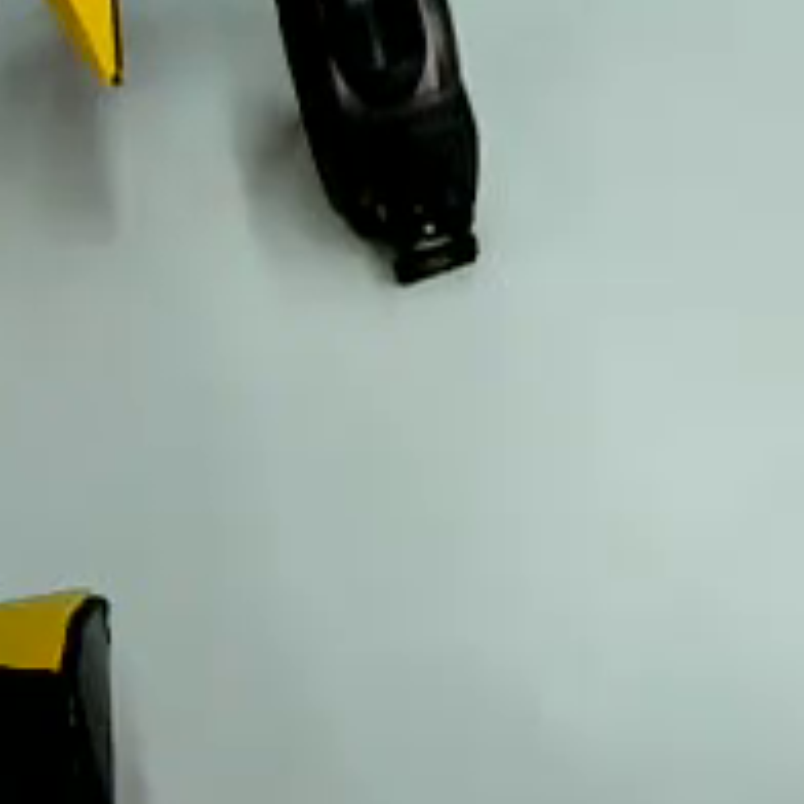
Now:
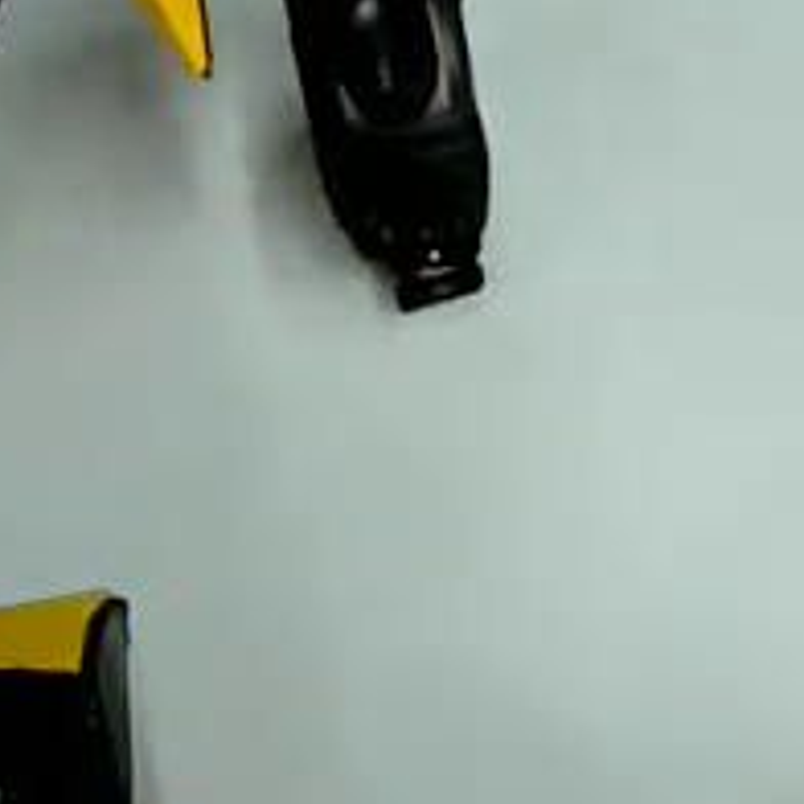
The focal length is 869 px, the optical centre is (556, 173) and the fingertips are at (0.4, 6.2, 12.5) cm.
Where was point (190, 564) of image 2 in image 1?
[181, 562]
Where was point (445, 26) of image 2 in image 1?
[432, 7]
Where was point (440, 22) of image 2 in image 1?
[428, 3]
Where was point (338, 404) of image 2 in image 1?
[331, 391]
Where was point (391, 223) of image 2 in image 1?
[385, 200]
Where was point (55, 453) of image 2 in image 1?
[57, 446]
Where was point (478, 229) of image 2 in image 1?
[469, 201]
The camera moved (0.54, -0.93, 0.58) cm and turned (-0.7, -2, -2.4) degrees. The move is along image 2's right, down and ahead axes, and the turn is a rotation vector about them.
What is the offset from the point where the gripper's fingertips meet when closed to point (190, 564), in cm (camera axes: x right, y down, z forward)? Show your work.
Match in image 1: (181, 562)
Lens distortion: too large to triangulate
Depth by eye ≈ 16.9 cm
Right of the camera ≈ -8.2 cm
Down from the camera ≈ 8.8 cm
From the fingertips = (right, down, depth) − fingertips = (-8.2, 8.8, 16.9) − (0.4, 6.2, 12.5) = (-8.6, 2.6, 4.4) cm
Would the fingertips close on that exact spot? no
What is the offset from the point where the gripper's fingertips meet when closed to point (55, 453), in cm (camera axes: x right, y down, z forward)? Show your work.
Match in image 1: (57, 446)
Lens distortion: too large to triangulate
Depth by eye ≈ 19.0 cm
Right of the camera ≈ -13.0 cm
Down from the camera ≈ 7.3 cm
From the fingertips = (right, down, depth) − fingertips = (-13.0, 7.3, 19.0) − (0.4, 6.2, 12.5) = (-13.4, 1.1, 6.5) cm
Would the fingertips close on that exact spot? no
